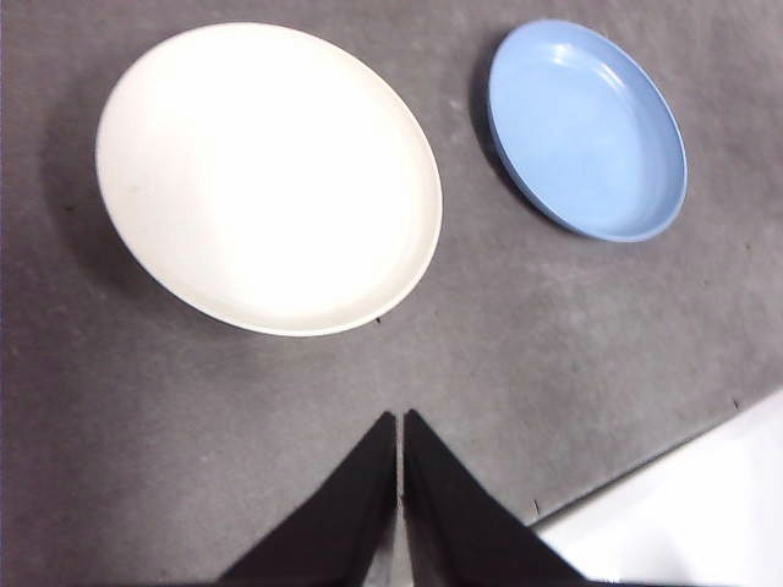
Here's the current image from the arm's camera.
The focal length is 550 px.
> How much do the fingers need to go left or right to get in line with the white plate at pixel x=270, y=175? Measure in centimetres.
8.2 centimeters left
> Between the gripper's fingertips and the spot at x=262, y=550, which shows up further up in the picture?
the gripper's fingertips
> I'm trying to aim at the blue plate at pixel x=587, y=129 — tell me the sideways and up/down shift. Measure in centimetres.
16.2 centimeters right, 3.6 centimeters up
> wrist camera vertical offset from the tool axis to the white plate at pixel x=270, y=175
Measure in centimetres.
1.9 centimeters up
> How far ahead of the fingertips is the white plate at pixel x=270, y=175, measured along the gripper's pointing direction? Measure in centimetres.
24.6 centimeters
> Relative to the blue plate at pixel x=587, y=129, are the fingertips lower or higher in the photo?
lower
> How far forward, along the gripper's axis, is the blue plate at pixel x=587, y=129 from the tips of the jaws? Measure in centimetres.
40.0 centimeters
